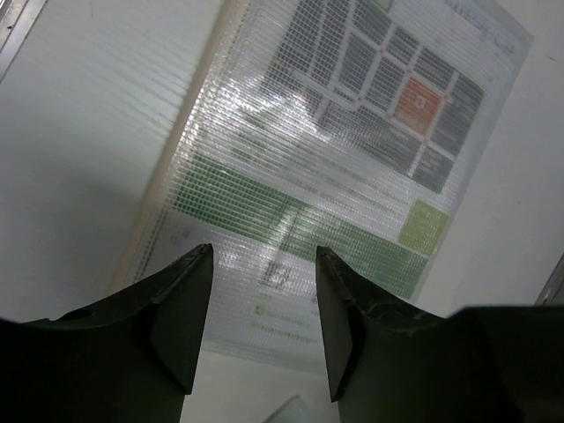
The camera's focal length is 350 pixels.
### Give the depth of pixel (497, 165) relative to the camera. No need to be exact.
about 12 inches

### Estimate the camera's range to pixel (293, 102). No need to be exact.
about 9 inches

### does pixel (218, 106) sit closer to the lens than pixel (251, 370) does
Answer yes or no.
yes

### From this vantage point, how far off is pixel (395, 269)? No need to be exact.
about 11 inches

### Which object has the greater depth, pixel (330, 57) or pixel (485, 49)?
pixel (485, 49)

